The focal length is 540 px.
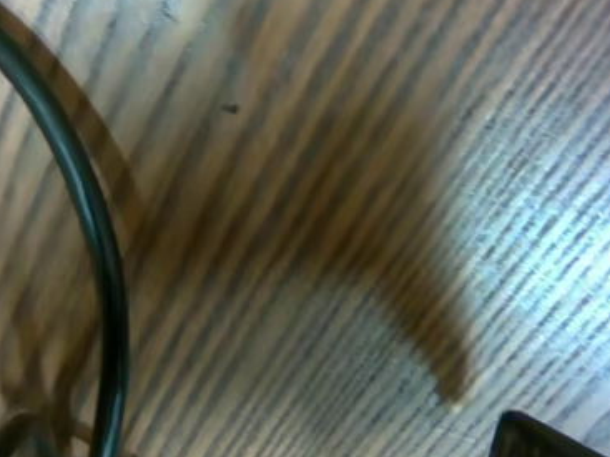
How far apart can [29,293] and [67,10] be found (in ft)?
0.175

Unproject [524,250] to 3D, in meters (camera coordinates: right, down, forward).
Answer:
(0.038, 0.004, 0.101)

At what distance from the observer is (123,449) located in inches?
4.50

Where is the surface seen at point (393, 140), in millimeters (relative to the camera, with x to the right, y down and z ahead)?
(14, -15, 92)

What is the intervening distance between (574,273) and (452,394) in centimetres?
3.2

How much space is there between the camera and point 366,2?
84 mm

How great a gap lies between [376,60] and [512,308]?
5.2 centimetres

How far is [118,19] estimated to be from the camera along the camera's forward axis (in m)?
0.083

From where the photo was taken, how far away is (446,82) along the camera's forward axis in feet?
0.293

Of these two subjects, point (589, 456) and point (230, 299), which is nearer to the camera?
point (589, 456)

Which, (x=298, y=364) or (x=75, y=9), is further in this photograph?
(x=298, y=364)

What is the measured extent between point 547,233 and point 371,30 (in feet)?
0.153

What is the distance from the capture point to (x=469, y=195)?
0.317 feet

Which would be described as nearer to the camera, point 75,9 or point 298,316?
point 75,9

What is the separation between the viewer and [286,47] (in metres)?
0.086

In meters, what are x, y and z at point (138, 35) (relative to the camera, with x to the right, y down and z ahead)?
(-0.027, -0.031, 0.084)

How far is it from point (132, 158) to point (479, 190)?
0.060 m

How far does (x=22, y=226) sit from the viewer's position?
94 mm

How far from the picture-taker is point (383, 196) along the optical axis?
0.315ft

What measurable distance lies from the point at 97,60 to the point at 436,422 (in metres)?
0.095

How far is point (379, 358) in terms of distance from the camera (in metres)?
0.108
